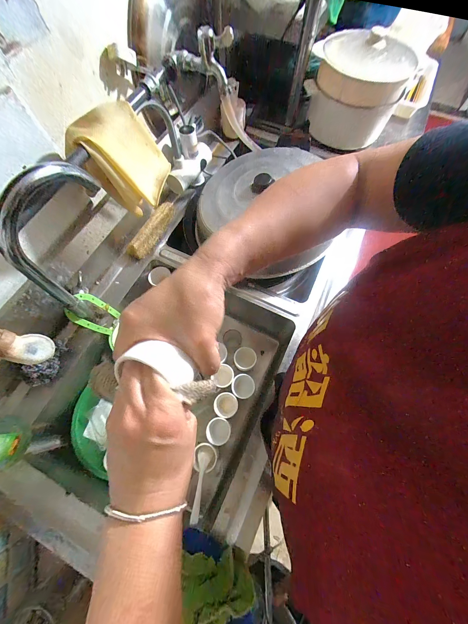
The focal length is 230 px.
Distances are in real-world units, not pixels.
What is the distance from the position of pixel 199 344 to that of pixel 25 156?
1.566 ft

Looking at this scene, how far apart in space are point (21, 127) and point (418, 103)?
1128 millimetres

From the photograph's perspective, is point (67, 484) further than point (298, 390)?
Yes

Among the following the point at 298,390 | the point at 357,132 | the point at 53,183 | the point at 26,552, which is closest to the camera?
the point at 298,390

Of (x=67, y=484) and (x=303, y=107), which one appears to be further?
(x=303, y=107)

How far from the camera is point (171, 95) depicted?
57.1 cm

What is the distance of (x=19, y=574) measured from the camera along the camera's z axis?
398 millimetres

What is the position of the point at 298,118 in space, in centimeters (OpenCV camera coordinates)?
(22.3, -67.1, 81.3)

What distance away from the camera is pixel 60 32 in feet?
1.26

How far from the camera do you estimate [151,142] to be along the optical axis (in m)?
0.45

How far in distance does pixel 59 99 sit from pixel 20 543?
0.80 metres

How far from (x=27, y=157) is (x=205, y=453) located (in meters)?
0.69

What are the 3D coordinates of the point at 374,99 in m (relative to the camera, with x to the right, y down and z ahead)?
(0.361, -0.547, 0.603)

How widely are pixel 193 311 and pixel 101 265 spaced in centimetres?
48.3

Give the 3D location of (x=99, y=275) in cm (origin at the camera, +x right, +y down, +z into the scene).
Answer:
(-33.2, -8.9, 57.2)

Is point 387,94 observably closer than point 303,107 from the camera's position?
Yes

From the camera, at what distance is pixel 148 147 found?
446 millimetres

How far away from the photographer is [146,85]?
0.43 metres

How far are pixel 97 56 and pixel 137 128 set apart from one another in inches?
7.18

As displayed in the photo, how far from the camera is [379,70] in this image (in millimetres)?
621

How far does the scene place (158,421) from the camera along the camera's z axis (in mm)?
161

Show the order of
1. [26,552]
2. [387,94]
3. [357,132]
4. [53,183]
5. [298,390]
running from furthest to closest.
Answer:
1. [357,132]
2. [387,94]
3. [26,552]
4. [53,183]
5. [298,390]

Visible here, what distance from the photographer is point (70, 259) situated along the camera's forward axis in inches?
20.25
